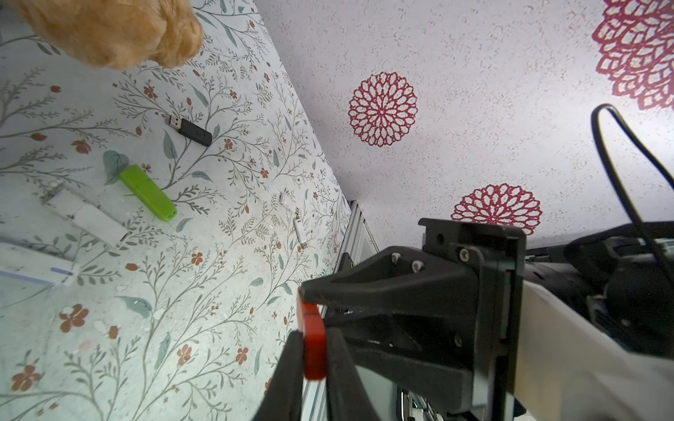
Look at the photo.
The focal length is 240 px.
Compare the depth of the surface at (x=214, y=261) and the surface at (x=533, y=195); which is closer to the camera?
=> surface at (x=214, y=261)
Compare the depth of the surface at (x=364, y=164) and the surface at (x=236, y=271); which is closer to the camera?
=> surface at (x=236, y=271)
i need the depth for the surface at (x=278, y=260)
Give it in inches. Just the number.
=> 15.4
